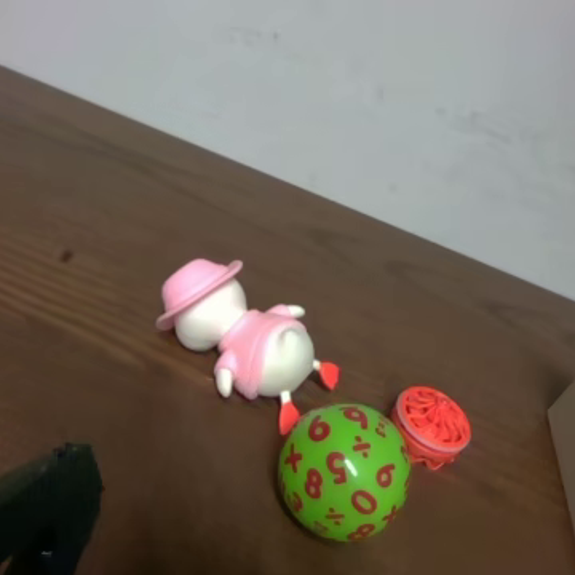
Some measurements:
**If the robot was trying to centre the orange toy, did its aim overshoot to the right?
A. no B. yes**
A

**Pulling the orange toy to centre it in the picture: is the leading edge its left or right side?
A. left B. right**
A

